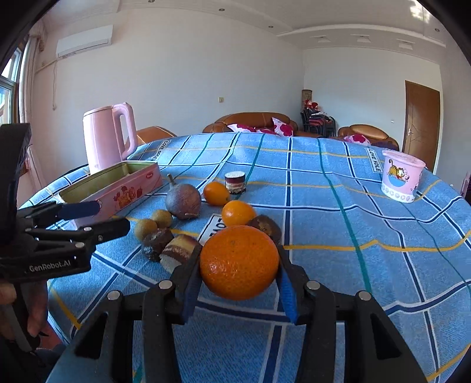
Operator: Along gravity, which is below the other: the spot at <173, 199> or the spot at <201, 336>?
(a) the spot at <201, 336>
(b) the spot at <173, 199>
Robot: (a)
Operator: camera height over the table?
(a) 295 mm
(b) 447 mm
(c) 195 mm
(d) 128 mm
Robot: (d)
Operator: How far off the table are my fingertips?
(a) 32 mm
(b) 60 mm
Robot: (a)
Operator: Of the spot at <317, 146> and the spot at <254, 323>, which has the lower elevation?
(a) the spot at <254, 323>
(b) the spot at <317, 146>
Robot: (a)
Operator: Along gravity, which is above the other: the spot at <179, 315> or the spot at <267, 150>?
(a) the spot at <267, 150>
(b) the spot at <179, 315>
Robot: (b)
